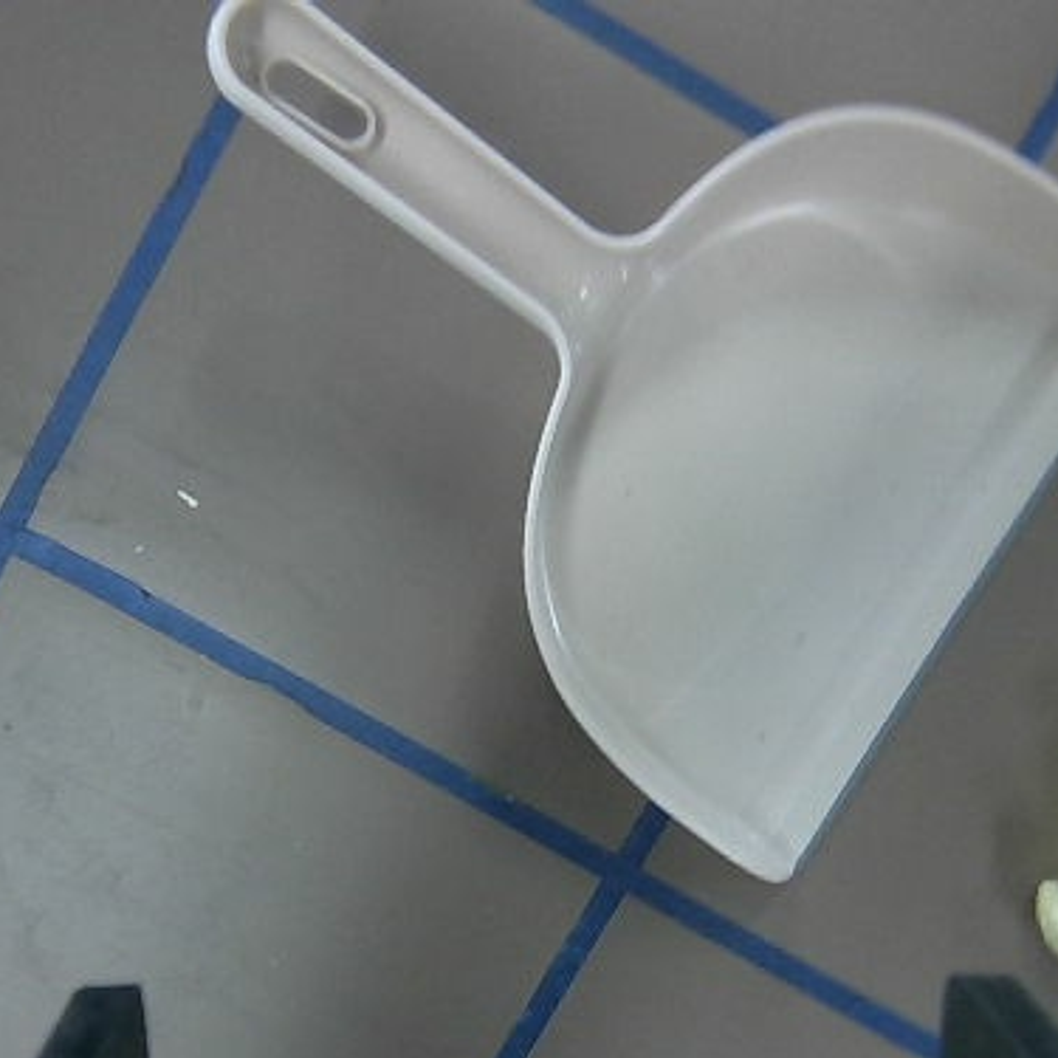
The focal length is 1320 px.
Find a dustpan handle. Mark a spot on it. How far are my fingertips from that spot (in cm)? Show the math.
Where the fingertips would meet: pixel (542, 993), depth ≈ 15.9 cm
Dustpan handle: pixel (292, 69), depth ≈ 38.5 cm
Ahead = object depth - fingertip depth = 38.5 - 15.9 = 22.6 cm
Right of the fingertips ≈ -5.7 cm
Down from the fingertips ≈ -21.5 cm
Distance = sqrt(ahead^2 + right^2 + down^2) = sqrt(22.6^2 + (-5.7)^2 + (-21.5)^2) = 31.7 cm
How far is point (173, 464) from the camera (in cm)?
43.8
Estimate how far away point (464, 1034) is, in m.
0.46
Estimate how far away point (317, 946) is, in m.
0.46
